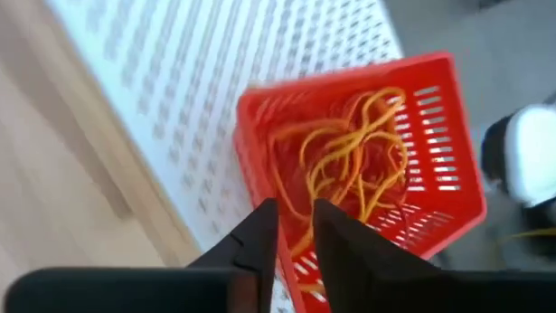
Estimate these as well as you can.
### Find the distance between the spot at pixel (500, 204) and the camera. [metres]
~2.170 m

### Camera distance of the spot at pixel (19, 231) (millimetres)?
~232 mm

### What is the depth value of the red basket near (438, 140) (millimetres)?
~203 mm

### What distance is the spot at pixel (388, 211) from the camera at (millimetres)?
~212 mm

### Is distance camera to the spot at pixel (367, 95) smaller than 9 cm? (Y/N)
N

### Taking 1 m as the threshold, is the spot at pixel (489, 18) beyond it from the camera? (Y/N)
Y

